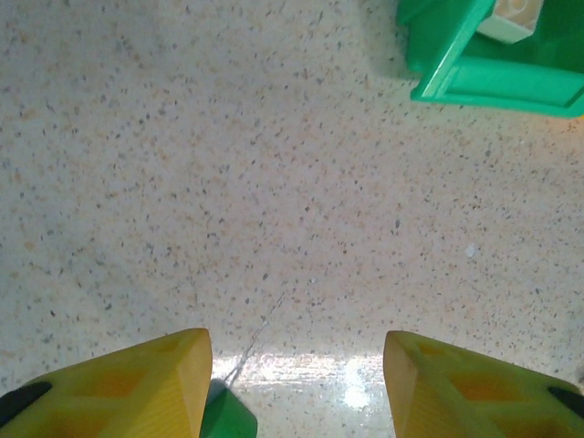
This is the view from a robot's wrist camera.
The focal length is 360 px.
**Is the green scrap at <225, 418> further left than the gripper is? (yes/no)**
Yes

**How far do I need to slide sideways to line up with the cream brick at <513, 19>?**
Right 131 mm

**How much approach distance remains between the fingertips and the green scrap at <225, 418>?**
Approximately 65 mm

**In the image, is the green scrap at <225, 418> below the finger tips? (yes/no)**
Yes

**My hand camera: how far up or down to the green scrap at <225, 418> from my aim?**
Down 129 mm

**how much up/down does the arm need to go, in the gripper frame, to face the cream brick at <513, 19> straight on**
Up 84 mm

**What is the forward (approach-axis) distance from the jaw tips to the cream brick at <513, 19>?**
Approximately 183 mm

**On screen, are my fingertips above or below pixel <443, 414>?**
Above

